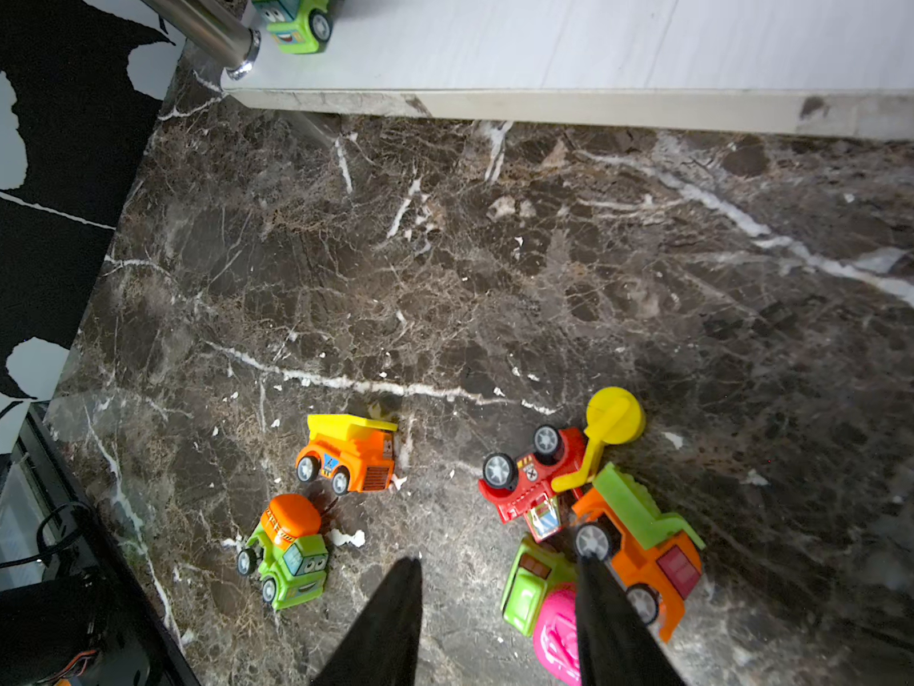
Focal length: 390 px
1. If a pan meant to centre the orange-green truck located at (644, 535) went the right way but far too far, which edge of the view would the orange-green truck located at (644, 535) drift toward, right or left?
left
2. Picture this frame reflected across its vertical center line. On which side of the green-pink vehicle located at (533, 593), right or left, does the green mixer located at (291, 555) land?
right
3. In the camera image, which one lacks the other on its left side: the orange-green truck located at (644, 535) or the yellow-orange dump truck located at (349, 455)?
the yellow-orange dump truck
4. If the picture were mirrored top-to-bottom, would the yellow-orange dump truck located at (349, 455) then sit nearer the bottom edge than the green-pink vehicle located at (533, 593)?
yes
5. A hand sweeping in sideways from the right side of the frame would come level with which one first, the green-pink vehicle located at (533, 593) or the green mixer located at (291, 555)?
the green-pink vehicle
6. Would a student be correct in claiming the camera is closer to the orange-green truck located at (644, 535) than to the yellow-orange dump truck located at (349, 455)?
yes
